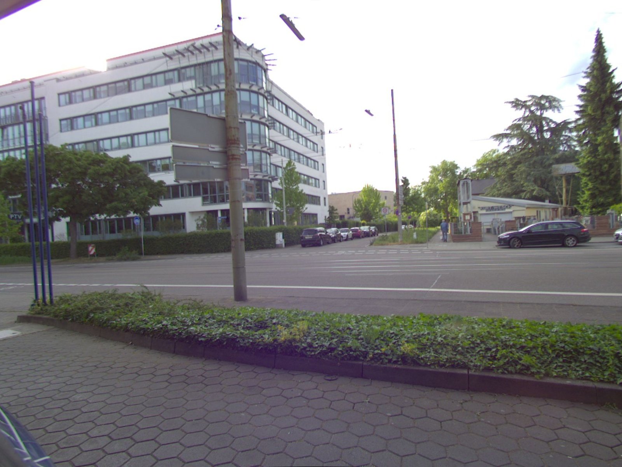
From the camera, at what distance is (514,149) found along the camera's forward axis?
75732 mm

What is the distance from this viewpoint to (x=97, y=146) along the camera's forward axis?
1847 inches

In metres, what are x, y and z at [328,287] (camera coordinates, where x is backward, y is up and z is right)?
(-11.60, -1.56, 0.53)

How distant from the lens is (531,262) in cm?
1437

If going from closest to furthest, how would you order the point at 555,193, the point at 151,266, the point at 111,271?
the point at 111,271
the point at 151,266
the point at 555,193

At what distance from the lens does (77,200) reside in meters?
31.2

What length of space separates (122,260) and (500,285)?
28.7m

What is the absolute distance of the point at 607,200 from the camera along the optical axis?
123 ft

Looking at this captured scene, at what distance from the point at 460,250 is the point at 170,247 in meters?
23.6

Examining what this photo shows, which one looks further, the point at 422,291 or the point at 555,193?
the point at 555,193

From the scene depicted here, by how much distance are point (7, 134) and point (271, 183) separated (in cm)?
3619

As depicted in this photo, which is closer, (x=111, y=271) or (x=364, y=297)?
(x=364, y=297)

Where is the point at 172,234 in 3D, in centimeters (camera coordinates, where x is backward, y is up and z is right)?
(-4134, -10, -1474)

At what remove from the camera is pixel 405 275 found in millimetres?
12733

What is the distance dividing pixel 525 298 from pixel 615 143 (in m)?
42.0

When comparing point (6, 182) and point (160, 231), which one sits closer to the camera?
point (6, 182)

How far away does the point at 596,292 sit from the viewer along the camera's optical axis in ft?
28.4

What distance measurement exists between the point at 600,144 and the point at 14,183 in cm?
5405

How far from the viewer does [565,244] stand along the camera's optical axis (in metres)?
21.9

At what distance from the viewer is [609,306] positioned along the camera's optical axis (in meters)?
6.91

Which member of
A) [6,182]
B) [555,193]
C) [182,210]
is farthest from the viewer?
[555,193]

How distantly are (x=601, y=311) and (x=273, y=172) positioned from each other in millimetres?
47951

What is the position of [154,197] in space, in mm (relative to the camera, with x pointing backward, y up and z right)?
(-33133, 2971, -13303)
